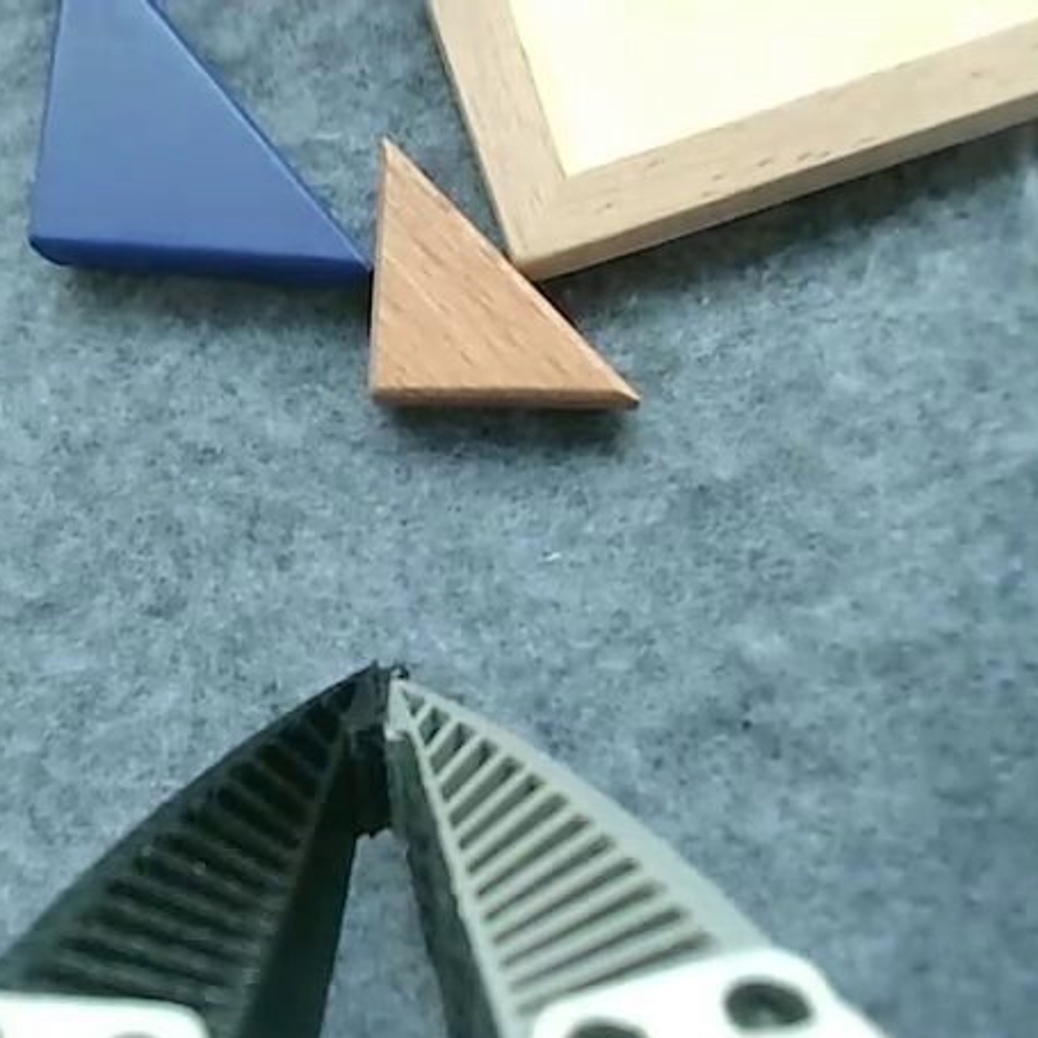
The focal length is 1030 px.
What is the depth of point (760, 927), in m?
0.13
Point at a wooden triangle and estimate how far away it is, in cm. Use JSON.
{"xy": [455, 320], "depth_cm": 13.0}
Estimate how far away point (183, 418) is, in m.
0.14
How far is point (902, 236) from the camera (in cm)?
13.3
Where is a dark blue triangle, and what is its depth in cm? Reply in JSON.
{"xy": [158, 160], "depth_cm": 13.7}
